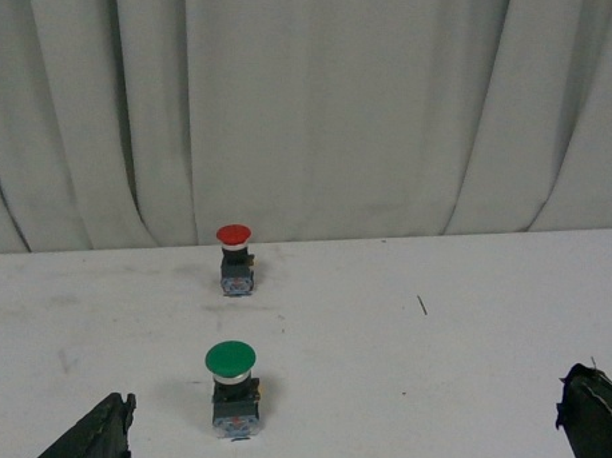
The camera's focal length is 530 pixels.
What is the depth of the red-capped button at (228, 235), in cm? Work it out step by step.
Actual span ~ 3.7 cm
Opposite edges: (217, 235), (250, 235)
Span in pixels = 250 - 217 = 33 px
Distance from the camera = focal length * actual span / span in pixels = 530 * 3.7 / 33 = 59.4 cm
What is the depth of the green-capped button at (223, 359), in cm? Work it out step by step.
Actual span ~ 3.6 cm
Opposite edges: (206, 359), (254, 359)
Span in pixels = 254 - 206 = 48 px
Distance from the camera = focal length * actual span / span in pixels = 530 * 3.6 / 48 = 39.8 cm
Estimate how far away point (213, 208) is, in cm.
68.2
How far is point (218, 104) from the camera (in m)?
0.595
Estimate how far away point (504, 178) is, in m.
0.660
